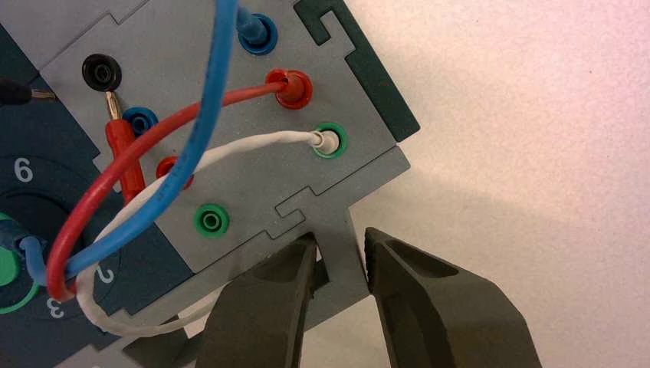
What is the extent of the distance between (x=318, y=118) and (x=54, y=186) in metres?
0.11

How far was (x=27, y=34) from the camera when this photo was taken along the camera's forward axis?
12.2cm

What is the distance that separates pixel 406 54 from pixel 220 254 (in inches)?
4.89

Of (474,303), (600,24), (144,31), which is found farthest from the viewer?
(600,24)

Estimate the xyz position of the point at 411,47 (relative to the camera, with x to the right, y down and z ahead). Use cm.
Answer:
(4.2, -6.4, 15.4)

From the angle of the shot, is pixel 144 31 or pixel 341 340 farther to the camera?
pixel 341 340

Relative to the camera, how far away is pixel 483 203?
0.17 m

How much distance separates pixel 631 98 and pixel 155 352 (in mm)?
259

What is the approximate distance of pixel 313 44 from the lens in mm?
117

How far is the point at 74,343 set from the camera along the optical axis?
0.15m

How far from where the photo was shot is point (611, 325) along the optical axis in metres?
0.18

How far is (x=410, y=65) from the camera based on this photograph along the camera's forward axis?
0.16 meters

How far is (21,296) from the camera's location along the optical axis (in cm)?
12.2

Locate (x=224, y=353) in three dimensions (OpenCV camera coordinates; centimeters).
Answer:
(-2.1, 3.6, 6.8)

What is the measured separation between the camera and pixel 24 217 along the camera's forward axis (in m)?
0.14

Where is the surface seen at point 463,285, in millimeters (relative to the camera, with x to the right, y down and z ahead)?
(36, 26, 82)

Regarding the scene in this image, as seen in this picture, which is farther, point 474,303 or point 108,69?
point 108,69

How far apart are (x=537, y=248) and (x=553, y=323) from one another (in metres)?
0.05

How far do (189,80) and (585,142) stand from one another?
18.6cm

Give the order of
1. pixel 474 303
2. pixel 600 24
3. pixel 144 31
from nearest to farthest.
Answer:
pixel 474 303
pixel 144 31
pixel 600 24

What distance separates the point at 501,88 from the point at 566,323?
135 millimetres

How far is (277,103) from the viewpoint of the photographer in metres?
0.12

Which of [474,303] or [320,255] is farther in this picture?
[320,255]
